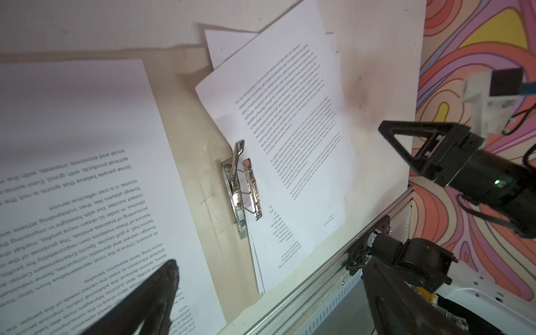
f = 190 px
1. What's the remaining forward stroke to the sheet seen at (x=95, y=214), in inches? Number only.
2.4
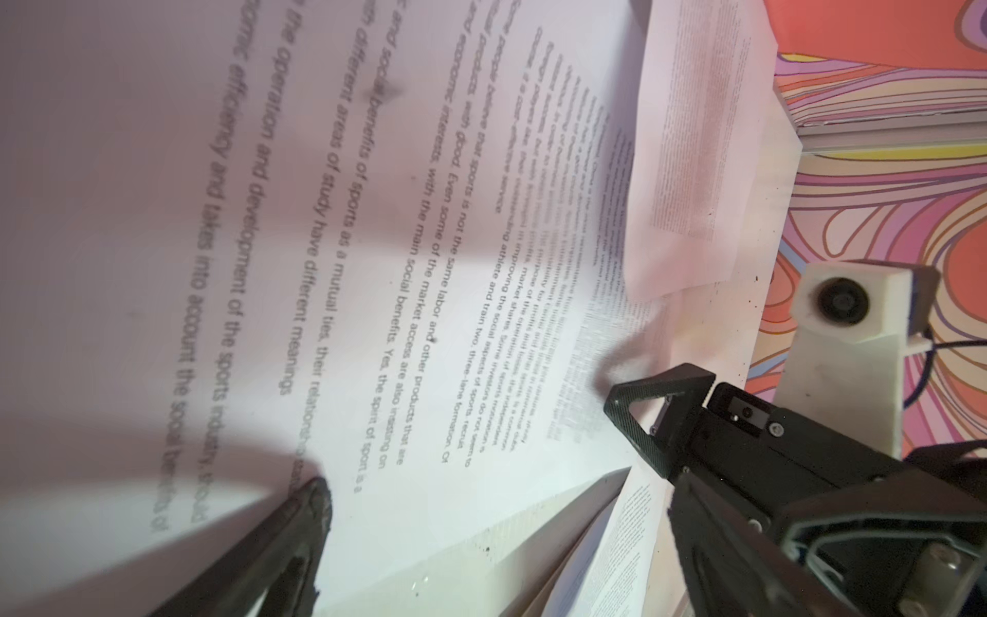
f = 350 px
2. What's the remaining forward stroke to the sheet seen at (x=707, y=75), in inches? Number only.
7.7
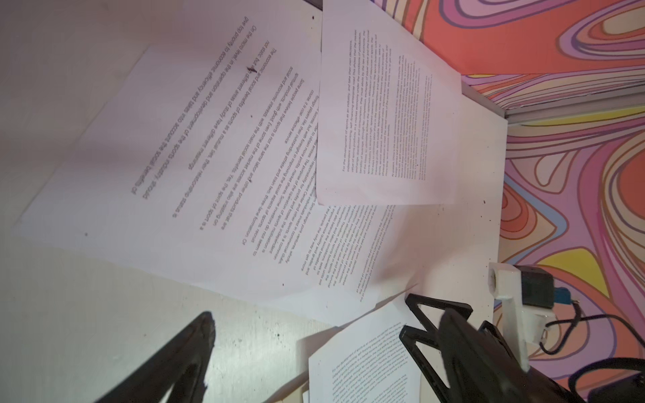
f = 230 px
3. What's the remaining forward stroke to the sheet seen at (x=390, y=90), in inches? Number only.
9.5
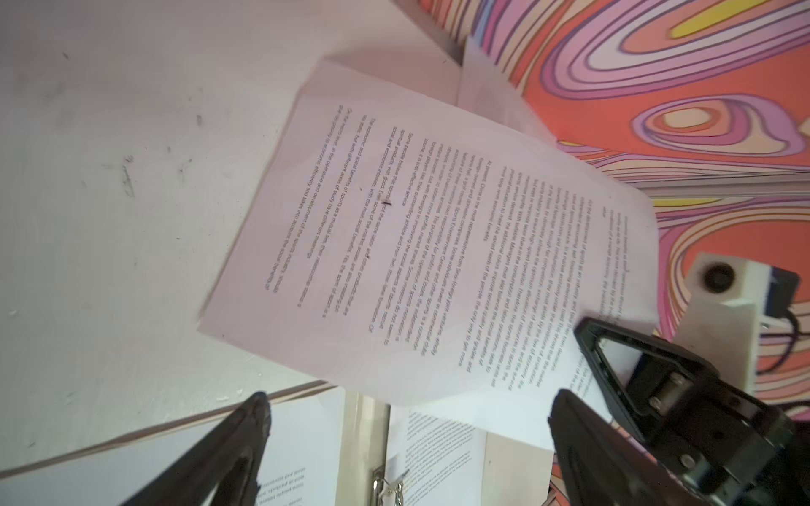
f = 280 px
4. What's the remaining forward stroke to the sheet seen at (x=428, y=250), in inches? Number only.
5.0
